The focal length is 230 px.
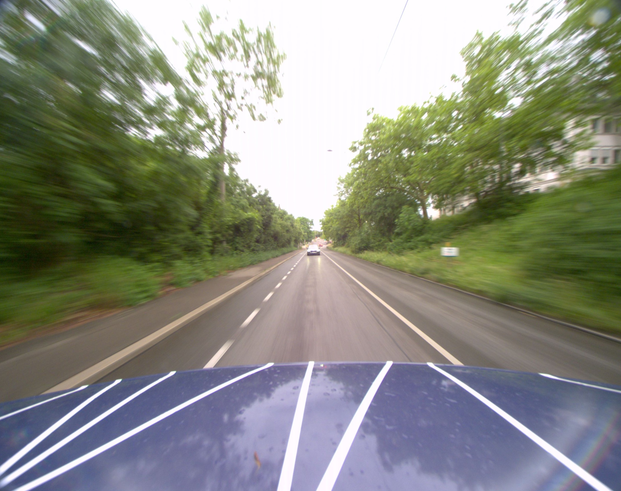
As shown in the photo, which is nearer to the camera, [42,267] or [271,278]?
[42,267]

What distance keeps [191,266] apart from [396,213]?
878 inches

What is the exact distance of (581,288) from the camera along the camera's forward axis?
5163mm

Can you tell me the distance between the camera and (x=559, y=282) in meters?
5.66

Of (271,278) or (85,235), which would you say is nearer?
(85,235)

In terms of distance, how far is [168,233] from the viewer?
8.84 meters

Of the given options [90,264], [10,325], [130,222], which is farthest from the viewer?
[130,222]

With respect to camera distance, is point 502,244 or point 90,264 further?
point 502,244

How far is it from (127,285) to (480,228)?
1718cm

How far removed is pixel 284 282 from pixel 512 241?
9.79 m

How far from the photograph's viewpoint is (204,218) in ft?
37.7

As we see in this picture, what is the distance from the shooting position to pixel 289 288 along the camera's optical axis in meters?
8.90

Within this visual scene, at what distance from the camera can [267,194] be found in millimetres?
20722

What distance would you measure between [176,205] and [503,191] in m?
17.0

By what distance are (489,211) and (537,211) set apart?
5091 mm

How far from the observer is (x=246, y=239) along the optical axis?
1725 cm

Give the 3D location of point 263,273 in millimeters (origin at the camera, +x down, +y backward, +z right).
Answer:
(1532, -12760, -2601)

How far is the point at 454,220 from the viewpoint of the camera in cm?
1631

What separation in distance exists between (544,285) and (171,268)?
39.3ft

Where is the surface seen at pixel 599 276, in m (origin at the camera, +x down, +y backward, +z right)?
(0.64, -4.74, 5.98)

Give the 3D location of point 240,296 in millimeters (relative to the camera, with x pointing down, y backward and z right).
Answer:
(1701, -7683, -2323)

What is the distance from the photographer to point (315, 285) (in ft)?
30.7

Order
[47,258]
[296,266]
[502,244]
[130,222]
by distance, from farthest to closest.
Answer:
[296,266], [502,244], [130,222], [47,258]
